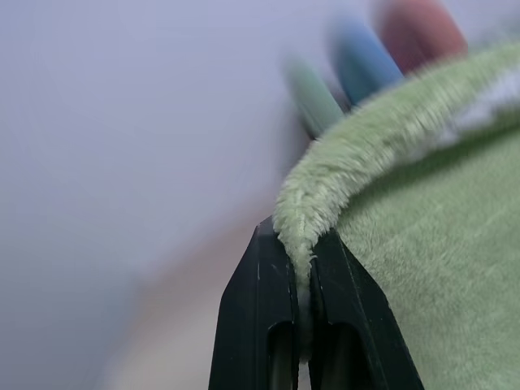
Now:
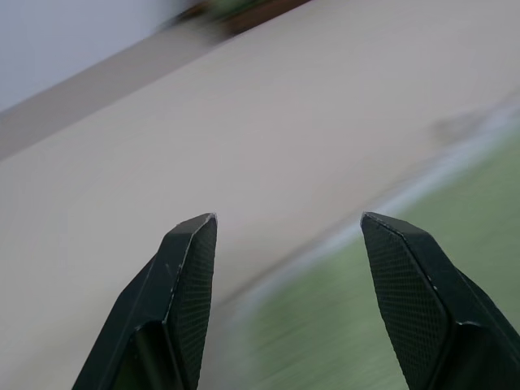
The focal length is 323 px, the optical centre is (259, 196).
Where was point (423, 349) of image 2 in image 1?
on the gripper
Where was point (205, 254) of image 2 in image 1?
on the gripper
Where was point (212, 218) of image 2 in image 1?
on the gripper
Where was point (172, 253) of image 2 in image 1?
on the gripper
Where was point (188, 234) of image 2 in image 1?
on the gripper
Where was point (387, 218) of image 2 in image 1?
on the gripper
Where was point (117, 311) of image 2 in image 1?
on the gripper
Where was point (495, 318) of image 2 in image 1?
on the gripper
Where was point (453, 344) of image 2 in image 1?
on the gripper
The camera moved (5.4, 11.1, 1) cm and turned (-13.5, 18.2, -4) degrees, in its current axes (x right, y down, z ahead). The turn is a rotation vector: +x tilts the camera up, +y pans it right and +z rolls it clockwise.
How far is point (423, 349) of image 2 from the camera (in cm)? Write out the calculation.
In image 1: it moves with the camera, so can't triangulate
Depth ≈ 6.6 cm
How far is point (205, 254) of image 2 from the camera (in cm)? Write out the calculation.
In image 1: it moves with the camera, so can't triangulate
Depth ≈ 8.4 cm
